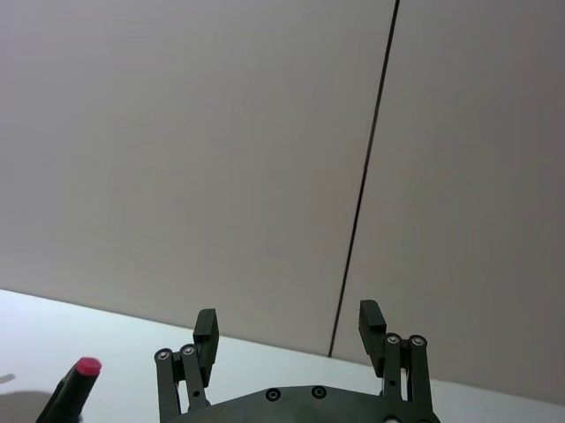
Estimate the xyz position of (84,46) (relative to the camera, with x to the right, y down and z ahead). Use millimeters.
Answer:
(-228, -193, 401)

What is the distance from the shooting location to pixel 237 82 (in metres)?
0.39

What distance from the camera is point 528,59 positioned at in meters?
0.33

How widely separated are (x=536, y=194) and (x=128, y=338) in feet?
1.68

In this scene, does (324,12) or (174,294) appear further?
(174,294)

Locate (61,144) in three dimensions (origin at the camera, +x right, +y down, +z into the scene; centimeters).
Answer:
(-28.2, -8.8, 44.4)

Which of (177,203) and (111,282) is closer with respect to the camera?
(177,203)

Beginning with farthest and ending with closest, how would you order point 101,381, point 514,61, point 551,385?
point 551,385, point 101,381, point 514,61

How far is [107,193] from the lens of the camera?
45.4 centimetres

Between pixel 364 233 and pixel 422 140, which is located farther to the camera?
pixel 364 233

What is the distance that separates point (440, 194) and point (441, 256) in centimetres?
7.3

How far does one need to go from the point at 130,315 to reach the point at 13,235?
0.671ft

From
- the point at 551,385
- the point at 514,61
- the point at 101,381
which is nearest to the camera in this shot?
the point at 514,61

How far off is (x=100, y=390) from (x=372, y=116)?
417 mm

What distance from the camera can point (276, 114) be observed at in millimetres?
388

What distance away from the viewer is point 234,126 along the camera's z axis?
1.313ft

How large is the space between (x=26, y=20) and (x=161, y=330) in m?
0.42

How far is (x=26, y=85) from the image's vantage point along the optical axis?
1.404 feet

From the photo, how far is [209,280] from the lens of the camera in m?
0.47

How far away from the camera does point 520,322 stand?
1.325ft

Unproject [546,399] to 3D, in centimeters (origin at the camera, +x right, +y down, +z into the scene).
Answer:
(32.8, 23.2, 42.5)

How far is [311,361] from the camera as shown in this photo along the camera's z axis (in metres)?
0.44

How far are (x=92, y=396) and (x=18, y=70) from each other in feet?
1.29
